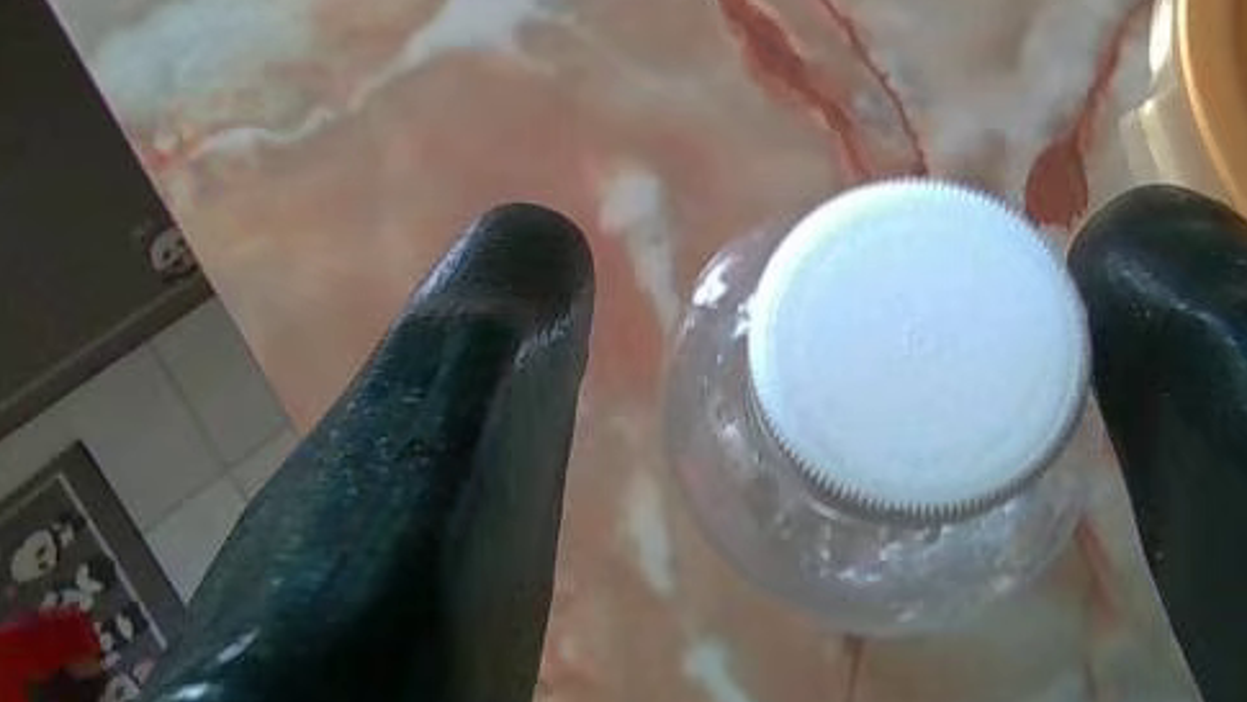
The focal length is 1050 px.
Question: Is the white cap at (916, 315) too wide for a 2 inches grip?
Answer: no

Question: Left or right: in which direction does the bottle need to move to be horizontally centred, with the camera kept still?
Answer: left

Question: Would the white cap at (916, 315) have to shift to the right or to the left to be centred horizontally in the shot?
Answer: left

